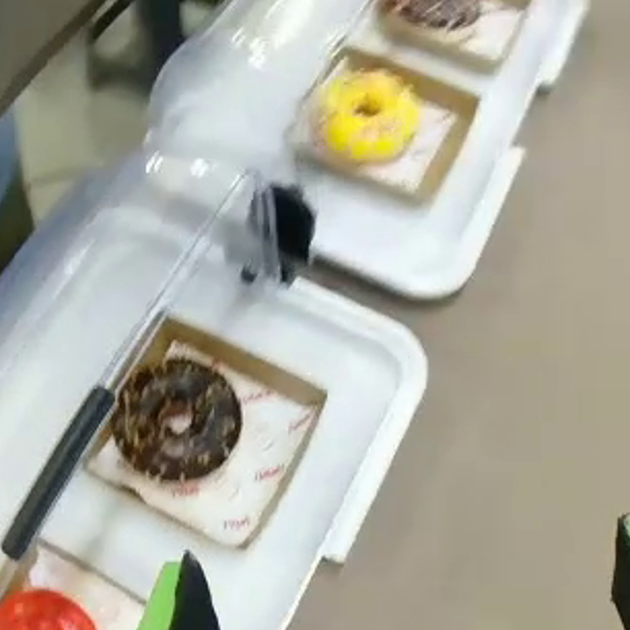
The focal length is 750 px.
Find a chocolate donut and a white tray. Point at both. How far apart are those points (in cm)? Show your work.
Chocolate donut: at (176, 425), depth ≈ 51.3 cm
White tray: at (369, 365), depth ≈ 56.0 cm
Gap in the image plane ≈ 14.3 cm
Depth gap = 56.0 - 51.3 = 4.7 cm
Straight-line distance = √(gap in the image plane² + depth gap²) = √(14.3² + 4.7²) = 15.1 cm
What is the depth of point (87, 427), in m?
0.338
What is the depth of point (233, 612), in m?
0.484
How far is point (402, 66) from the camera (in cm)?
66.6
